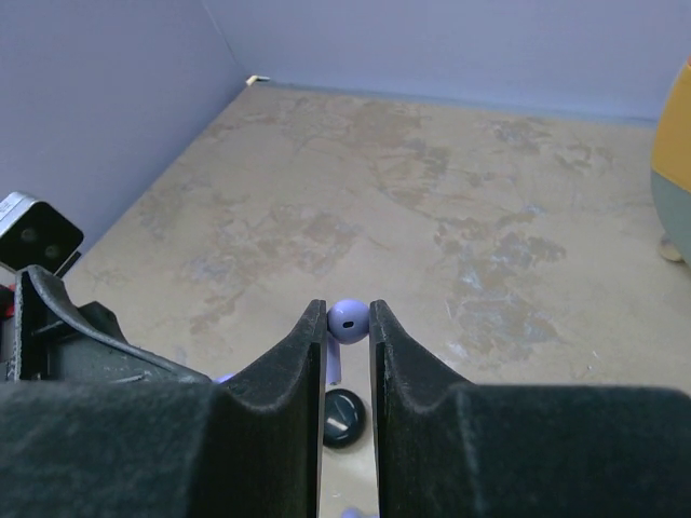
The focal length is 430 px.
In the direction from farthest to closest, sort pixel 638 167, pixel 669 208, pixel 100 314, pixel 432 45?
pixel 432 45
pixel 638 167
pixel 669 208
pixel 100 314

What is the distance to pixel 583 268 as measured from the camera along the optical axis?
37.9 centimetres

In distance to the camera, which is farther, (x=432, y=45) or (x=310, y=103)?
(x=310, y=103)

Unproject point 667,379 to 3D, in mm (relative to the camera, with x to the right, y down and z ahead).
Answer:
(234, 85, 310)

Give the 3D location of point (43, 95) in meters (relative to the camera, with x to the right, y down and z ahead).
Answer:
(-0.418, -0.229, 0.567)

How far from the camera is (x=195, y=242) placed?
22.17 inches

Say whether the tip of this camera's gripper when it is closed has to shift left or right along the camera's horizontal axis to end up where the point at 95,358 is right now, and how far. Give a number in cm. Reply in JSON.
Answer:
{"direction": "left", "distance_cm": 12.2}

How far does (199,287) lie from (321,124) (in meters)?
0.297

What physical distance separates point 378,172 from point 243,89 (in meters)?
0.437

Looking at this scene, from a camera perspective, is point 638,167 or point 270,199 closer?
point 638,167

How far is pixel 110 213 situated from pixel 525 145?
62.4 cm

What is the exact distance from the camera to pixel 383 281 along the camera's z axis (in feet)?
1.434

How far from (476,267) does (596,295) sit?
10.6 cm

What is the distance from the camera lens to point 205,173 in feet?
2.129

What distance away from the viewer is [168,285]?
0.531 metres

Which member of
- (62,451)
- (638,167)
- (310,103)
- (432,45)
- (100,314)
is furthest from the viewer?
(310,103)

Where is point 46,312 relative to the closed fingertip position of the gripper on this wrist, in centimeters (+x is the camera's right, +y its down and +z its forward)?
(-15.3, 0.8, 6.1)

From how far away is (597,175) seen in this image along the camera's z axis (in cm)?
43.1

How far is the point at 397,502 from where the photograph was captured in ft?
0.253

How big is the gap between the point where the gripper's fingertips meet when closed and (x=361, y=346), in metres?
0.260

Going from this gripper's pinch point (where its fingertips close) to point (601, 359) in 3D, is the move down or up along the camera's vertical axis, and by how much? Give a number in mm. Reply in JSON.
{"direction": "down", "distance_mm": 59}

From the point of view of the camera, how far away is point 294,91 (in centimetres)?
71.0

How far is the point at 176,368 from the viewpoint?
0.197 metres

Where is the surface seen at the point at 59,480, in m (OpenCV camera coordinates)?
(-0.021, 0.016, 0.030)

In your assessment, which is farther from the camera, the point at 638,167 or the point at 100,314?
the point at 638,167

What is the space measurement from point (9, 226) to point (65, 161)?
0.460 meters

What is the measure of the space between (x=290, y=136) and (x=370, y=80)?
0.492 feet
